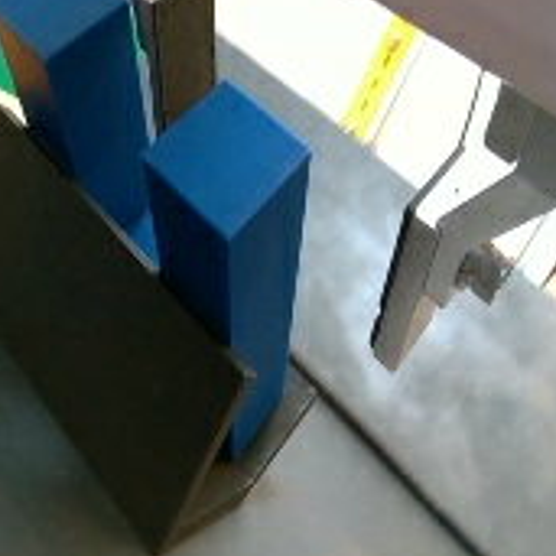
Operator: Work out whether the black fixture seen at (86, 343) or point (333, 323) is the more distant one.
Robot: point (333, 323)
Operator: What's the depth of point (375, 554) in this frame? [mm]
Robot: ~233 millimetres
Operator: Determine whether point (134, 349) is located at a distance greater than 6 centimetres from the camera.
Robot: yes
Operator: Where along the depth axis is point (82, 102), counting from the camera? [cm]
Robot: ~15.4 centimetres
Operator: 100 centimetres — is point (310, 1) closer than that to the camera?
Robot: yes
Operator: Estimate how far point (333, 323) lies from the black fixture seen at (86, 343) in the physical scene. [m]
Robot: ~0.259 metres
